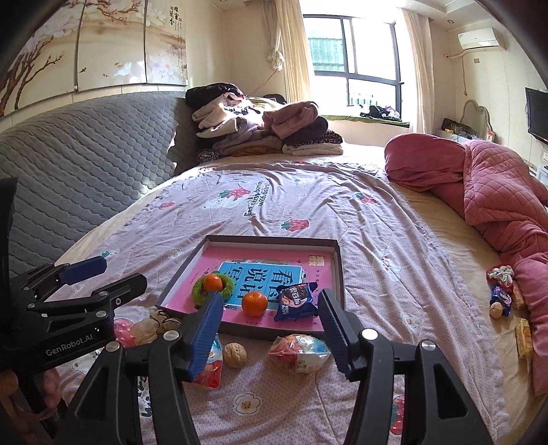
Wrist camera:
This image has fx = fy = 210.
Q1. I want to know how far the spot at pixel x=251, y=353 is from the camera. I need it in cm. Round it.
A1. 26cm.

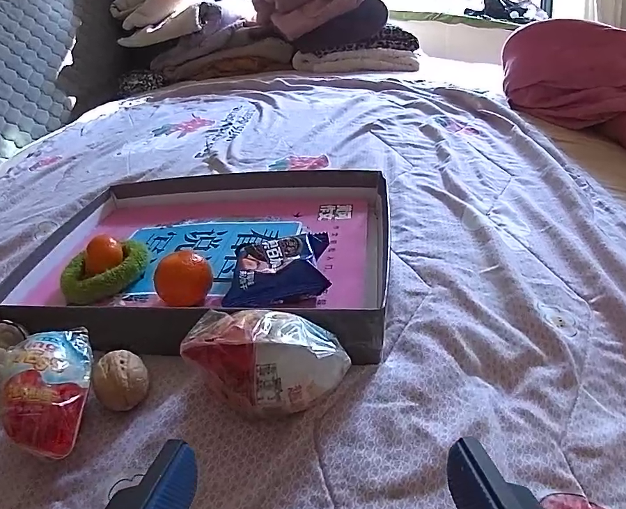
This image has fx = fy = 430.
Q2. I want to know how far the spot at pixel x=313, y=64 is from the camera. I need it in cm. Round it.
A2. 122cm.

